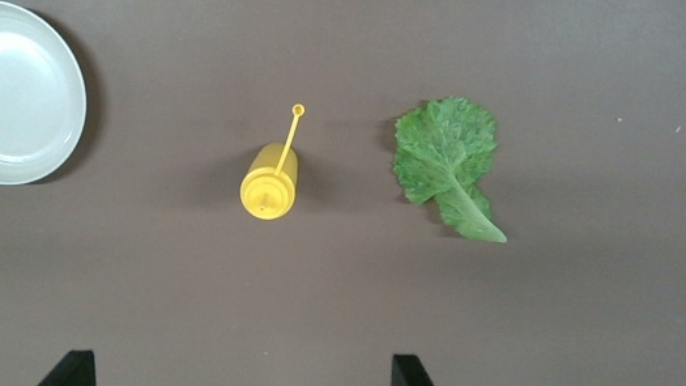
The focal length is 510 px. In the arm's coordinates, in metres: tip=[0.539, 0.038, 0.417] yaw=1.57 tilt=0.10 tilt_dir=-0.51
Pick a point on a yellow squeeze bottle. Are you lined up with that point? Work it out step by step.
Yellow squeeze bottle: at (269, 182)
Where the gripper would land: (281, 187)
Offset right in the picture ≈ -0.010 m
Offset up in the picture ≈ 0.005 m
Picture right, in the arm's axes = (cos(yaw), sin(yaw)) = (cos(1.57), sin(1.57)) = (0.001, 1.000)
Picture up, in the arm's axes = (-sin(yaw), cos(yaw)) = (-1.000, 0.001)
Move = offset right * picture right + offset up * picture up = -0.010 * (0.001, 1.000) + 0.005 * (-1.000, 0.001) = (-0.005, -0.010) m
Target = tip + move = (0.539, 0.038) + (-0.005, -0.010) = (0.534, 0.028) m
Distance to move = sqrt((-0.005)^2 + (-0.010)^2) = 0.011 m
Lined up (within 0.02 m)? 0.011 < 0.02, so yes
